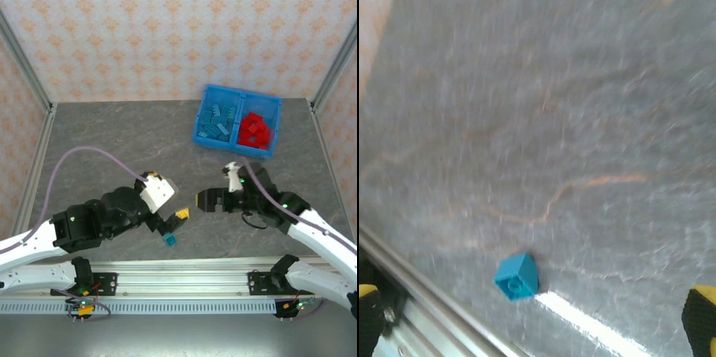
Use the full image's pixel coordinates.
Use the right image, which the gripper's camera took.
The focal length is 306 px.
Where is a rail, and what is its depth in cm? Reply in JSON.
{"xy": [427, 292], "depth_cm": 38.9}
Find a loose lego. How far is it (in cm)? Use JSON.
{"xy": [516, 276], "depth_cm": 28.8}
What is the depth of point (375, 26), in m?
0.652
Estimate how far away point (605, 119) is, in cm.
28.8
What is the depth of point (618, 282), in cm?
25.5
